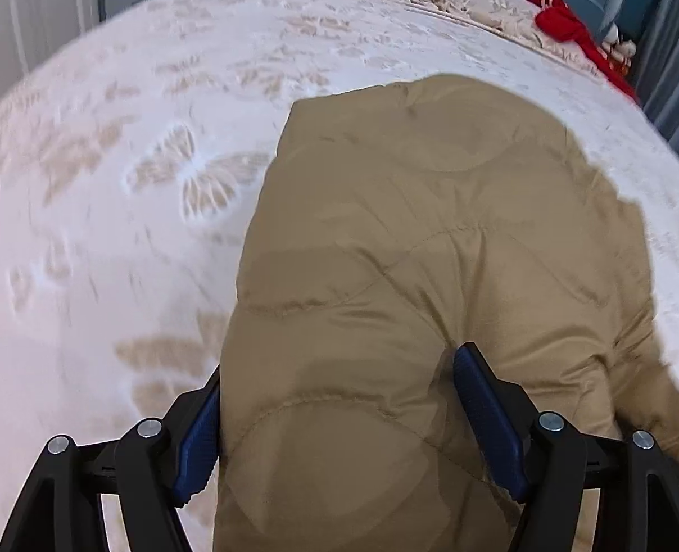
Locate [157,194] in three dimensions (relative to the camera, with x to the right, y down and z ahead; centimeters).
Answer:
(-14.2, -6.2, 24.1)

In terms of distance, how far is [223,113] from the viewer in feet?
1.028

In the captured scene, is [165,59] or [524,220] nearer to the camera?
[524,220]

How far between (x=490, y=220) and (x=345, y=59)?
0.429 metres

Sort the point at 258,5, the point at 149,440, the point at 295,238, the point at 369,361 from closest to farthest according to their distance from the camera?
the point at 149,440 → the point at 369,361 → the point at 295,238 → the point at 258,5

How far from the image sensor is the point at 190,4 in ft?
1.867

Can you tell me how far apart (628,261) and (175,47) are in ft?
1.982

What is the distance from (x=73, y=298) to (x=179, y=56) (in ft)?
1.275

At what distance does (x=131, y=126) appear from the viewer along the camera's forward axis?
0.283 meters

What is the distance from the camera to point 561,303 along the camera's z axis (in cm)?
11.6

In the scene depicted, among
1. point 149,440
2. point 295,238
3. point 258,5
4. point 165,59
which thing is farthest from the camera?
point 258,5

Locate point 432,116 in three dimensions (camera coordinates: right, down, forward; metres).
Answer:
(0.049, -0.084, 0.166)

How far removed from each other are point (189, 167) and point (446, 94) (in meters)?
0.207

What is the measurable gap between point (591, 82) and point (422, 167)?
1.278m

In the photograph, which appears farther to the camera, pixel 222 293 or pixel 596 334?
pixel 222 293

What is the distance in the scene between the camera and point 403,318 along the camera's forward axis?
0.112 m

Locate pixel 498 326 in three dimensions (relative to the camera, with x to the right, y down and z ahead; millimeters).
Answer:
(57, 19, 116)

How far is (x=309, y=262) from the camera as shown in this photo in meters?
0.116

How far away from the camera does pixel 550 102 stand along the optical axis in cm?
53.6

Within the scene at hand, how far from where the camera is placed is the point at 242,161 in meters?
0.277

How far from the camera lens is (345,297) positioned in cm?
11.0

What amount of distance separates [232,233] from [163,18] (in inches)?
24.79
